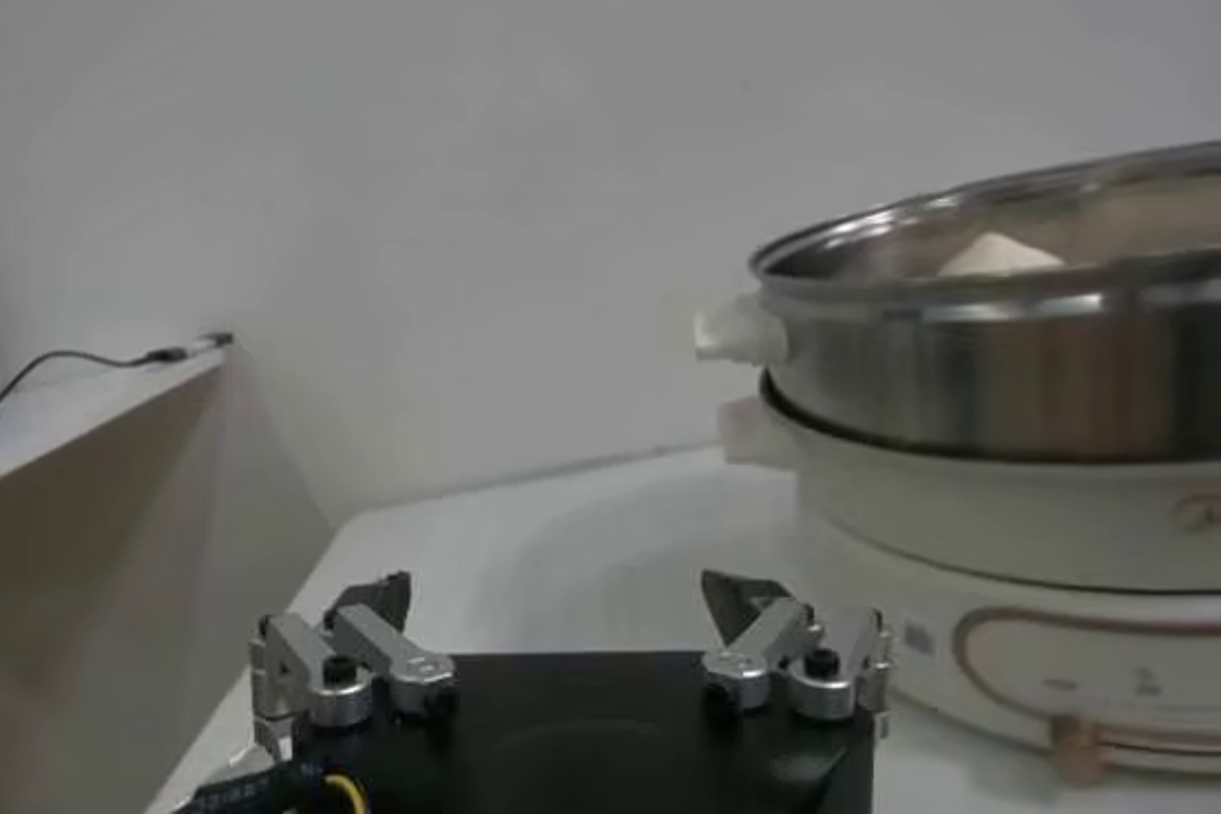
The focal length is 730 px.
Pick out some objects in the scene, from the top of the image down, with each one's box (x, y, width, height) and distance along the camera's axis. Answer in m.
1. stainless steel steamer pot: [697, 142, 524, 320]; 0.239 m
2. white electric cooker: [721, 398, 500, 383]; 0.276 m

